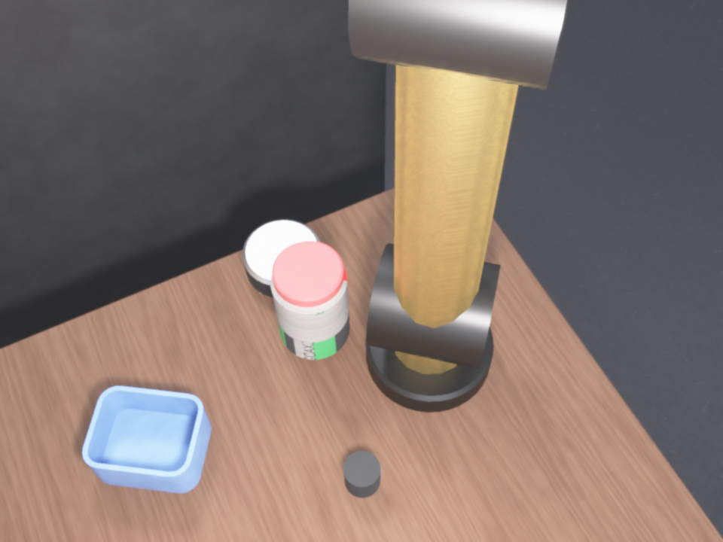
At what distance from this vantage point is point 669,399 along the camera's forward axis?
1.523m

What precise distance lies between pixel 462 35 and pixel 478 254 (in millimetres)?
259

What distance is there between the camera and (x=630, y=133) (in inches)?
72.94

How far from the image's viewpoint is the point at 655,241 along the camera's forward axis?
5.587ft

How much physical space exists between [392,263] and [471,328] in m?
0.091

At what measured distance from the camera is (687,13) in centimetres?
205.1

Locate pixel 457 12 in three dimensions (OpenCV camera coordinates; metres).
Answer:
(0.047, -0.127, 0.422)

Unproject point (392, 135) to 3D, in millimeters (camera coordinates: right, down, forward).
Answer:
(68, -295, 1861)

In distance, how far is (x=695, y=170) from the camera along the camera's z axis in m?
1.796

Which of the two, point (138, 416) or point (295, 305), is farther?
point (138, 416)

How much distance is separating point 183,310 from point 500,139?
488 millimetres

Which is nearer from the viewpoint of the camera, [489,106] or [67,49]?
[489,106]

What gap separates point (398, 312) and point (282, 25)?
0.421 m

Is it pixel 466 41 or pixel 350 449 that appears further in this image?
pixel 350 449

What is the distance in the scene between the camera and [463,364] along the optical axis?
2.575 ft

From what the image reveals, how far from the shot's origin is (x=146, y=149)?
1.051 m

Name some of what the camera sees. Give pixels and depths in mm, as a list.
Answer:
- tray (147, 439): 840 mm
- cylinder (361, 474): 788 mm

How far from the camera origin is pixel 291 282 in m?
0.795
